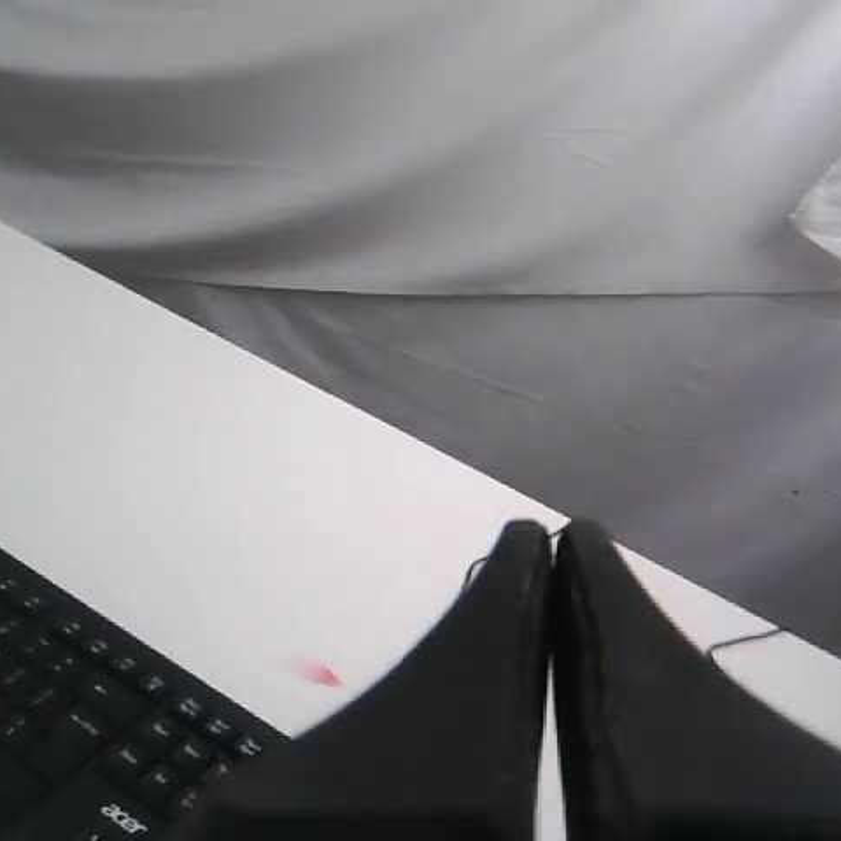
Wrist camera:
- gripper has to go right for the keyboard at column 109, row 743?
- No.
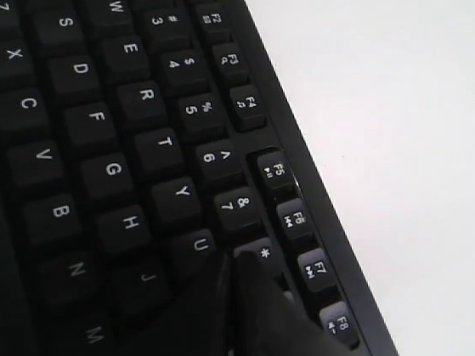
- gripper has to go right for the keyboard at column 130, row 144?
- No.
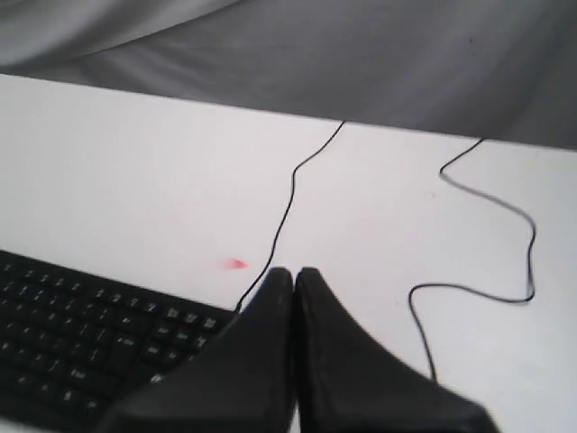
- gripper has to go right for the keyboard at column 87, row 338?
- No.
